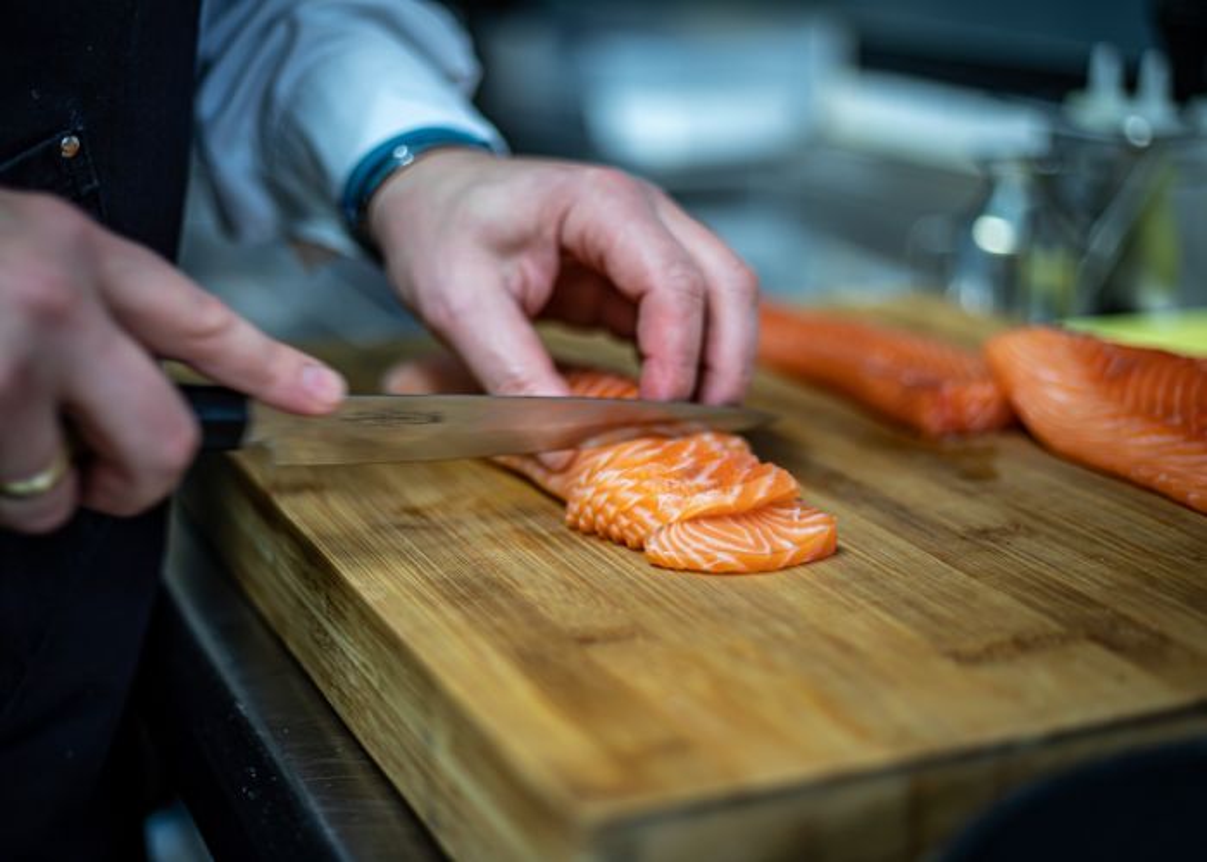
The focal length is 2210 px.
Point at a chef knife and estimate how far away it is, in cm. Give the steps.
Pixel: (435, 426)
Edges: (202, 431), (766, 421)
Apparent size = √((766 − 202)² + (431 − 421)²) = 564 px
True size ≈ 20.8 cm
Depth = focal length × true size / apparent size = 2210 × 20.8 / 564 = 81.5 cm
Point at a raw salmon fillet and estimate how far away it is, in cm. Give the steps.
Pixel: (669, 492)
Edges: (390, 381), (831, 550)
Apparent size = √((831 − 390)² + (550 − 381)²) = 472 px
True size ≈ 17.3 cm
Depth = focal length × true size / apparent size = 2210 × 17.3 / 472 = 81.0 cm
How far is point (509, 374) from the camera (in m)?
0.857
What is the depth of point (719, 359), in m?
0.882
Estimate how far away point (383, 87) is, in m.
0.946
